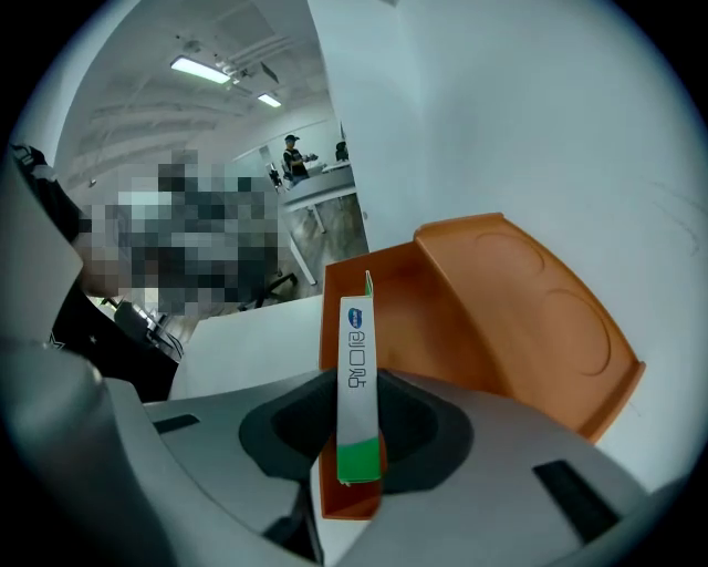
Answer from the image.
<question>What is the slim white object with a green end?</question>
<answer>A small carton</answer>
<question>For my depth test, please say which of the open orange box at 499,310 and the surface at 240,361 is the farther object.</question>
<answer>The surface at 240,361.</answer>
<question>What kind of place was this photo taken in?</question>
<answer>It looks like an indoor workspace with white walls, tables and ceiling lights.</answer>
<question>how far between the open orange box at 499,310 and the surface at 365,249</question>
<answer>74.7 inches.</answer>
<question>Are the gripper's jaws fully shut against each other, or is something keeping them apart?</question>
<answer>The jaws are partly open, held apart by the item gripped between them.</answer>
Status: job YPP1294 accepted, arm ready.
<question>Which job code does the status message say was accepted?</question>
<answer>The accepted job code is YPP1294.</answer>
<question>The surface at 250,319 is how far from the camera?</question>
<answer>11.1 inches.</answer>
